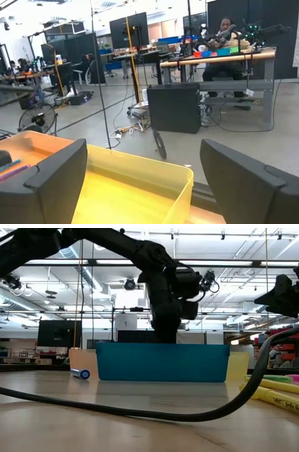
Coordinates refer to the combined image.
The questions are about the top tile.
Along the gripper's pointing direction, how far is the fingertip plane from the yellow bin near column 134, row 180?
Approx. 8.7 in
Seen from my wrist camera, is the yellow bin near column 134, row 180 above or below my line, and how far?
Down 7.9 in
